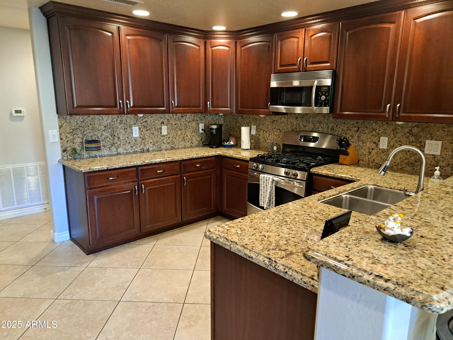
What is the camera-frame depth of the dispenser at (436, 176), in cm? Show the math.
Edge pixels: (439, 166), (429, 187)
True span across the line of sight: about 15.5 cm
Span in the image = sqrt((439 - 429)^2 + (187 - 166)^2) = 23 px
Focal length: about 310 px
Distance from the camera = focal length * true span / span in the image = 310 * 15.5 / 23 = 208.9 cm
